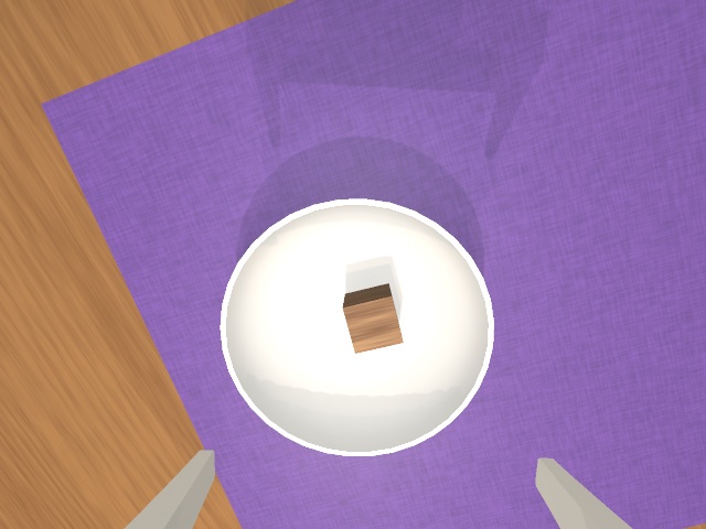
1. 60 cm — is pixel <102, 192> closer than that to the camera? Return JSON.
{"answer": true}
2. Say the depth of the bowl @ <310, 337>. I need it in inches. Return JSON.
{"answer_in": 10}
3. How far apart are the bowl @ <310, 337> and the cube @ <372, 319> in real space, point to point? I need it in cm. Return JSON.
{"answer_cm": 5}
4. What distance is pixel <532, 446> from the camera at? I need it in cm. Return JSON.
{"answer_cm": 28}
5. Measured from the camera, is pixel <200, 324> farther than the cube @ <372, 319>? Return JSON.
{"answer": true}
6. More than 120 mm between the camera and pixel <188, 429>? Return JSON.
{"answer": true}
